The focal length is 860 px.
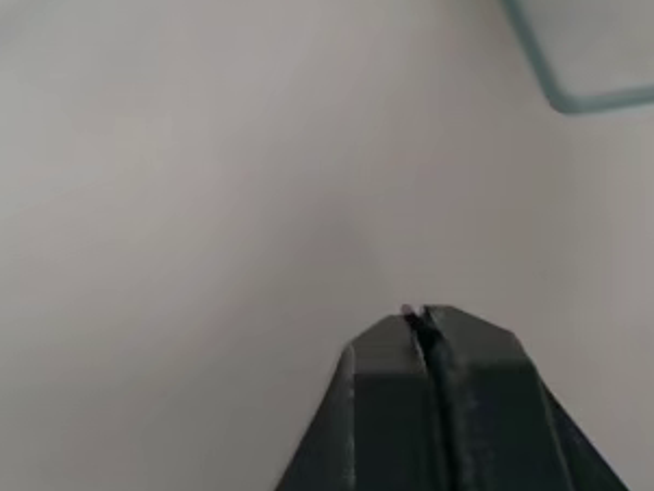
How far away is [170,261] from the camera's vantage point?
11.2 cm

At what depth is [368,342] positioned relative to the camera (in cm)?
8.4

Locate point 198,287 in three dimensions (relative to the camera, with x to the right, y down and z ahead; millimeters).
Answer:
(-16, 5, 111)

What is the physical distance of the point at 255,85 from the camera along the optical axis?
12.6 centimetres

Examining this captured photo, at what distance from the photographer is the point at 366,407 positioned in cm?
7.0

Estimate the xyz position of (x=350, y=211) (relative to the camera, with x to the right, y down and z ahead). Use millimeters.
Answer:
(3, -5, 118)

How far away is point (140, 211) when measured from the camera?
0.379ft

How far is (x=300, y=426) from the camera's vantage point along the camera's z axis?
3.93 inches

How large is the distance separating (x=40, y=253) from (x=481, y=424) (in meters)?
0.067

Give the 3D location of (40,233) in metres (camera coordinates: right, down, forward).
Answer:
(-0.037, -0.001, 0.113)

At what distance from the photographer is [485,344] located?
79 millimetres

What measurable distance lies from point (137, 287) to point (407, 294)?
0.034 metres

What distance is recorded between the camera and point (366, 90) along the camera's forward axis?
0.127m

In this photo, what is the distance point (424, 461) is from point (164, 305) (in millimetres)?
53

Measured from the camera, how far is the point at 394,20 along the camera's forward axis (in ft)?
0.438
